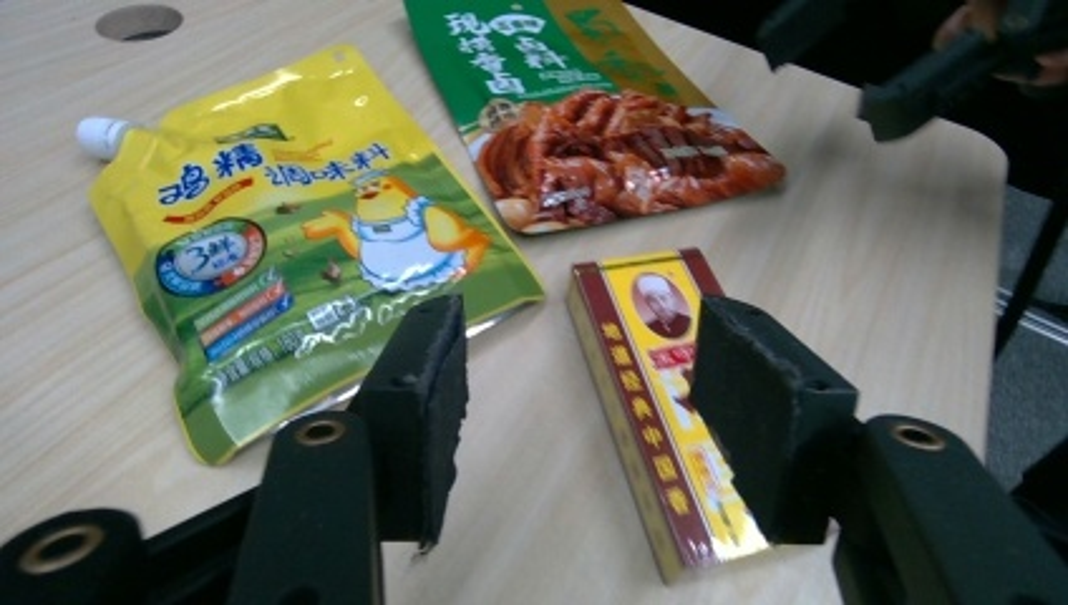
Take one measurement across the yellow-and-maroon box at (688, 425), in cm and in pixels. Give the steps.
True size ≈ 11.7 cm
Endpoints: (631, 259), (734, 559)
Size in the image = sqrt((734 - 631)^2 + (559 - 259)^2) = 317 px
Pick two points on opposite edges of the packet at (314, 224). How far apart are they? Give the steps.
True size ≈ 14.4 cm
Endpoints: (144, 312), (443, 159)
Size in the image = sqrt((443 - 144)^2 + (312 - 159)^2) = 336 px
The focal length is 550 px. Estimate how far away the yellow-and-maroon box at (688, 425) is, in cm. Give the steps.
Distance from the camera = focal length * true size / size in the image = 550 * 11.7 / 317 = 20.3 cm
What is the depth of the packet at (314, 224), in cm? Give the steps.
Distance from the camera = focal length * true size / size in the image = 550 * 14.4 / 336 = 23.6 cm
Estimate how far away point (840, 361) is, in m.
0.238
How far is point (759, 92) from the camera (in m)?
0.363
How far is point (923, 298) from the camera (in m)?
0.265
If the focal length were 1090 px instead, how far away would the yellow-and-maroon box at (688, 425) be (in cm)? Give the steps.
Distance from the camera = focal length * true size / size in the image = 1090 * 11.7 / 317 = 40.2 cm
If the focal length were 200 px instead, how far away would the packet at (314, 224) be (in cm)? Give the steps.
Distance from the camera = focal length * true size / size in the image = 200 * 14.4 / 336 = 8.6 cm
